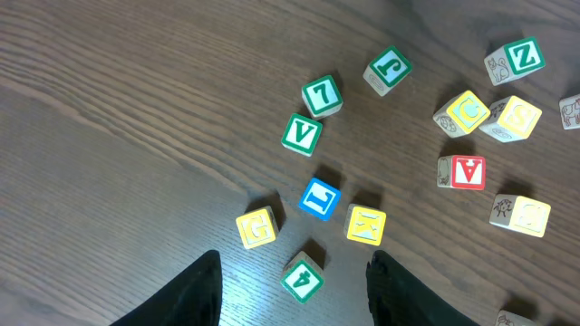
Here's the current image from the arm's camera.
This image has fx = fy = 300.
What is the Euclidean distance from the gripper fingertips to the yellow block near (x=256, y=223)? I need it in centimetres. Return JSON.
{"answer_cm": 17.5}

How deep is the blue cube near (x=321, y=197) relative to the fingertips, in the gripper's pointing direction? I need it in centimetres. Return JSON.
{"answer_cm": 15.3}

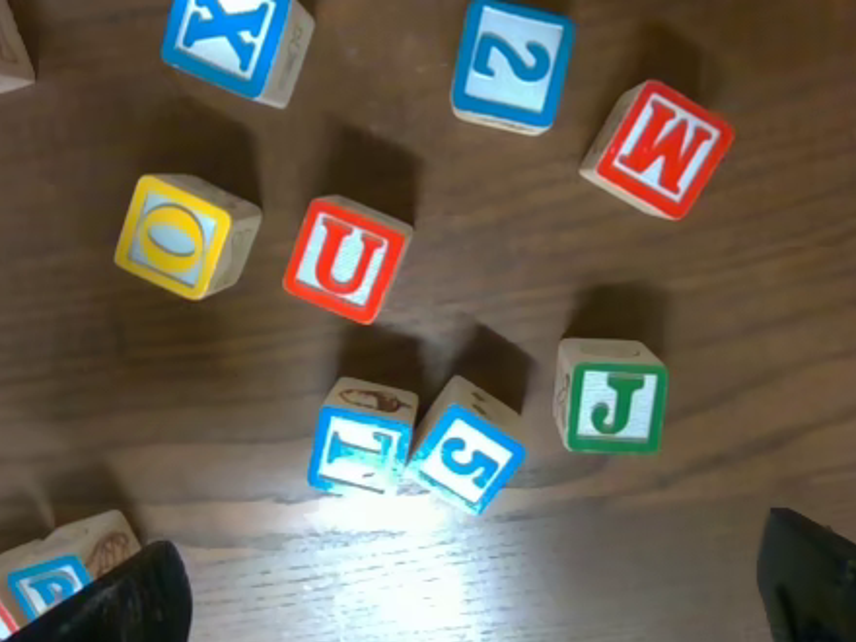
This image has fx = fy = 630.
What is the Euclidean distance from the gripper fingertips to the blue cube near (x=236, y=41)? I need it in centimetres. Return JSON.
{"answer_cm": 15.6}

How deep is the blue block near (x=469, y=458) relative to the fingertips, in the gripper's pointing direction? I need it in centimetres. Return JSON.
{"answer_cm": 10.0}

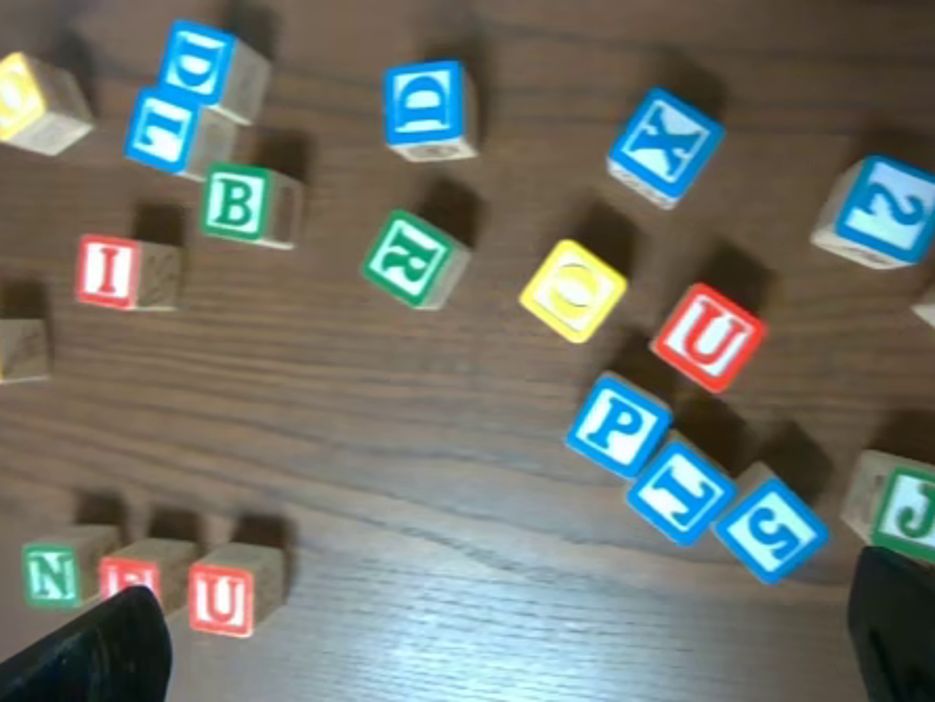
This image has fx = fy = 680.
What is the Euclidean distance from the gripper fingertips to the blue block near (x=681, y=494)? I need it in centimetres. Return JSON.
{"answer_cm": 17.5}

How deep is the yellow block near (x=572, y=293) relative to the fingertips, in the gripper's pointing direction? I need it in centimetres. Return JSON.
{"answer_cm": 17.4}

